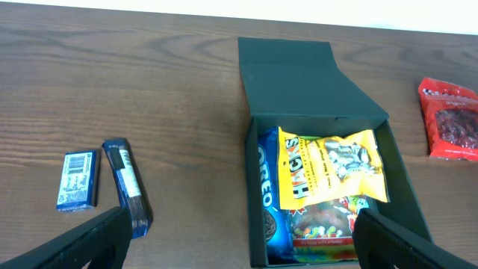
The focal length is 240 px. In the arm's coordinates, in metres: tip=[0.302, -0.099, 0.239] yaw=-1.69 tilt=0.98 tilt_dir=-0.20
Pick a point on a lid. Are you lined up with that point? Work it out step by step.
Lid: at (297, 85)
Going straight down, the gripper lands at: (215, 255)
Gap right in the picture ≈ 0.121 m
Gap up in the picture ≈ 0.257 m
Picture right, in the arm's axes = (cos(yaw), sin(yaw)) = (cos(-1.69), sin(-1.69)) = (-0.119, -0.993)
Picture up, in the arm's axes = (-sin(yaw), cos(yaw)) = (0.993, -0.119)
Move = gap right * picture right + gap up * picture up = 0.121 * (-0.119, -0.993) + 0.257 * (0.993, -0.119) = (0.241, -0.151) m
Goal = tip + move = (0.302, -0.099) + (0.241, -0.151) = (0.543, -0.250) m
Length of the move = sqrt(0.241^2 + (-0.151)^2) = 0.284 m
Lined up (within 0.02 m)? 0.284 >= 0.02, so no
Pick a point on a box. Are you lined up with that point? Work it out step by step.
Box: at (306, 99)
Going straight down, the gripper lands at: (215, 255)
Gap right in the picture ≈ 0.122 m
Gap up in the picture ≈ 0.210 m
Picture right, in the arm's axes = (cos(yaw), sin(yaw)) = (cos(-1.69), sin(-1.69)) = (-0.119, -0.993)
Picture up, in the arm's axes = (-sin(yaw), cos(yaw)) = (0.993, -0.119)
Move = gap right * picture right + gap up * picture up = 0.122 * (-0.119, -0.993) + 0.210 * (0.993, -0.119) = (0.194, -0.146) m
Goal = tip + move = (0.302, -0.099) + (0.194, -0.146) = (0.496, -0.245) m
Length of the move = sqrt(0.194^2 + (-0.146)^2) = 0.243 m
Lined up (within 0.02 m)? 0.243 >= 0.02, so no
